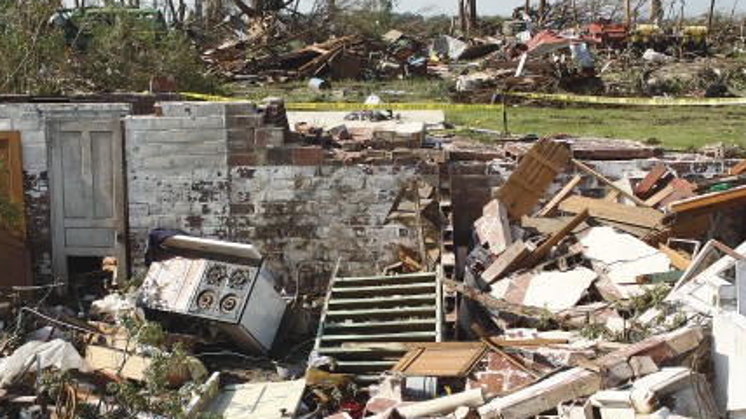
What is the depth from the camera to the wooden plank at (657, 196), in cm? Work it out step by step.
Edge pixels: (645, 205), (673, 185)
Physical size parallel to the image plane ≈ 33.7 cm
Size in the image = √((673 − 645)² + (205 − 185)²) = 34 px
Focal length ≈ 1060 px
Depth = focal length × physical size ÷ size in the image = 1060 × 33.7 ÷ 34 = 1050.6 cm
